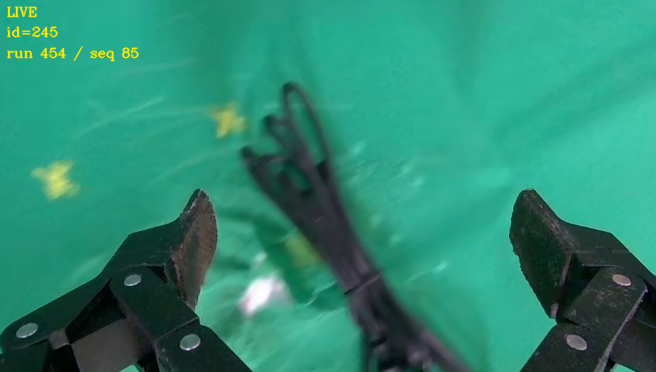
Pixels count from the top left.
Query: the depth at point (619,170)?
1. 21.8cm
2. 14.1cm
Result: 1
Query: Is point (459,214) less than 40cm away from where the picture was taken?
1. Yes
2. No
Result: 1
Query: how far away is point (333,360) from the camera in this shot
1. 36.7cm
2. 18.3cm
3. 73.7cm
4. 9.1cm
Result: 2
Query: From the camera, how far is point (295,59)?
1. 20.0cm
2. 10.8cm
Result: 1
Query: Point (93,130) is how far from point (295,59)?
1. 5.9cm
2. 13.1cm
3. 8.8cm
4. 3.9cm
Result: 3
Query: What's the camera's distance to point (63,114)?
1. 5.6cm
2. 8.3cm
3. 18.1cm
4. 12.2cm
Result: 3
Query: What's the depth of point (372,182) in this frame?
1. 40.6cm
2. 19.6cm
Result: 2
